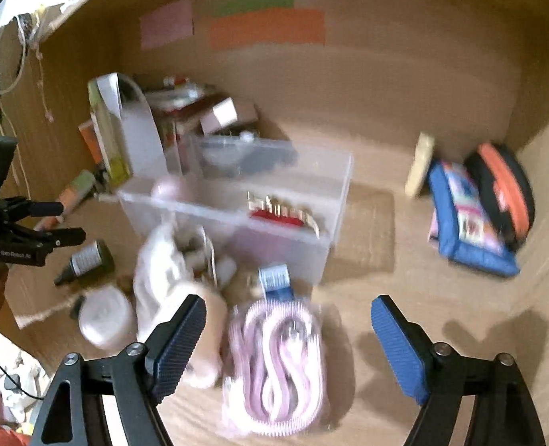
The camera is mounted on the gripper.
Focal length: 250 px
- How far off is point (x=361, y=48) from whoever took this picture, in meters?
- 0.275 meters from the camera.
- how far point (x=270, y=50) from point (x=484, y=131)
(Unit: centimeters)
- It comes to 36.5 centimeters.
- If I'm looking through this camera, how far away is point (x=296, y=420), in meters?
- Approximately 0.127 meters.
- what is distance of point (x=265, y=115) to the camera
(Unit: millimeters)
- Point (x=265, y=115) sits about 406 millimeters away.
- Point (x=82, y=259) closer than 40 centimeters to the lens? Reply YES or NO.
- YES
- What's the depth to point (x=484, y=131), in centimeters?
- Point (x=484, y=131) sits about 25.9 centimeters away.
